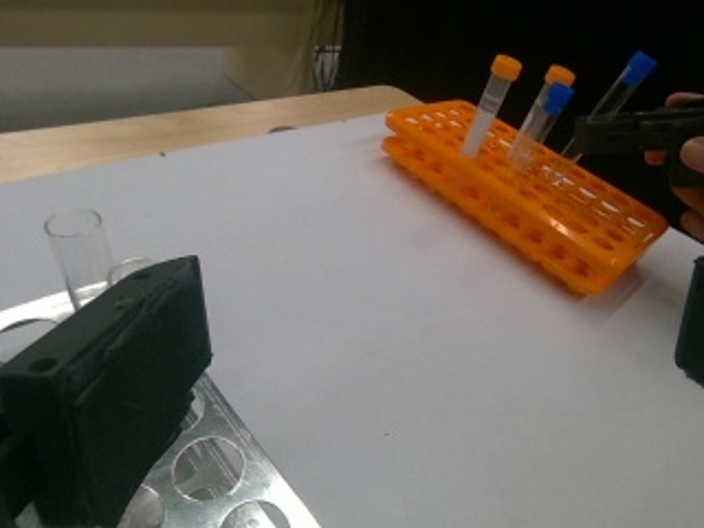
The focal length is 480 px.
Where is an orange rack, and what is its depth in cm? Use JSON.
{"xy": [577, 225], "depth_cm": 36.6}
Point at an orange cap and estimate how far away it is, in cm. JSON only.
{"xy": [507, 67], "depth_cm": 35.5}
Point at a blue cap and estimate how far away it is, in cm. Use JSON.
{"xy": [643, 64], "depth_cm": 33.1}
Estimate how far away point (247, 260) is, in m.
0.310
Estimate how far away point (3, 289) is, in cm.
24.6
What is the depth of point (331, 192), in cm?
39.8
